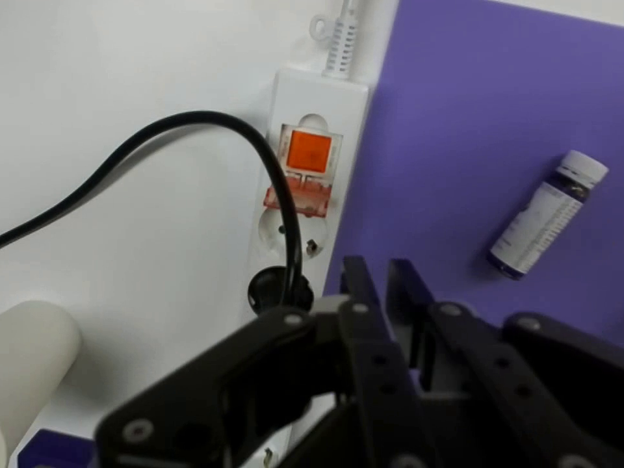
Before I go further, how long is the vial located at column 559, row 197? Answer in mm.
Around 78 millimeters.
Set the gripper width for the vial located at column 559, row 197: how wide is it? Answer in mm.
Around 23 millimeters.
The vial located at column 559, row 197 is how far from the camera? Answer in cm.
Around 26.2 centimeters.
